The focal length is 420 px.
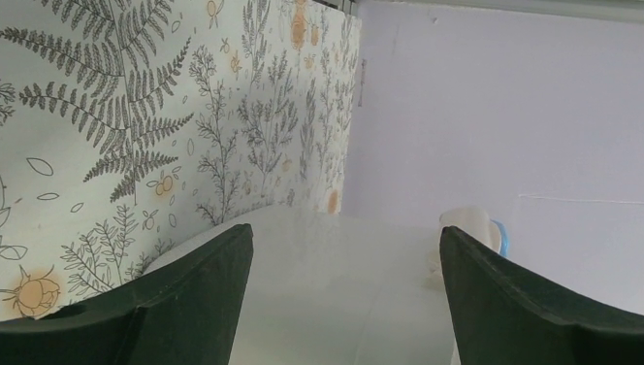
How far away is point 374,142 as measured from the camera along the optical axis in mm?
585

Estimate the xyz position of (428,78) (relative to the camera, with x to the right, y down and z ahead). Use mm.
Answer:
(140, -136, 535)

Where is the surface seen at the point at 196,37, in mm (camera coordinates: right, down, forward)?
(-71, -83, 243)

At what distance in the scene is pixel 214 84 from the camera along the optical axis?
268mm

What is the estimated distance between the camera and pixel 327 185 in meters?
0.521

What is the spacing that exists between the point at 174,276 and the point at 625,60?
53.8 cm

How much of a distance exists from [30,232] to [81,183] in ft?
0.092

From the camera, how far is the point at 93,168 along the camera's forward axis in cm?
19.7

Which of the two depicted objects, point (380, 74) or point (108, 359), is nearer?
point (108, 359)

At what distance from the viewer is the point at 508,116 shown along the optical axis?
0.508 metres

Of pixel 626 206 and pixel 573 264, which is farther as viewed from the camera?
pixel 573 264

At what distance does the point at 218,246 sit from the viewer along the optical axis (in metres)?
0.120

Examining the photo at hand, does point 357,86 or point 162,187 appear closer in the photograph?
point 162,187

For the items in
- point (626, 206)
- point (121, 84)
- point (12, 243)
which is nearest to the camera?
point (12, 243)

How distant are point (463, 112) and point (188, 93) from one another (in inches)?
15.19

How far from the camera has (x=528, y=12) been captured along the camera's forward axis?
0.467 m

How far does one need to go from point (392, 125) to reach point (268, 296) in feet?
1.319

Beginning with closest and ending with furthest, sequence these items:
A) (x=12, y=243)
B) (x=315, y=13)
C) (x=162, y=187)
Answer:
1. (x=12, y=243)
2. (x=162, y=187)
3. (x=315, y=13)

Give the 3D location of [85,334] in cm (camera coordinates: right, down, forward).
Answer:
(-3.2, 2.1, 5.9)

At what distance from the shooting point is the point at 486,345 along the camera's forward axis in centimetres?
9.9

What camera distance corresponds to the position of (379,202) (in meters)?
0.605

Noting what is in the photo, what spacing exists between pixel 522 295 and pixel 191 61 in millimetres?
218

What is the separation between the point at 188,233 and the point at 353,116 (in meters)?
0.363
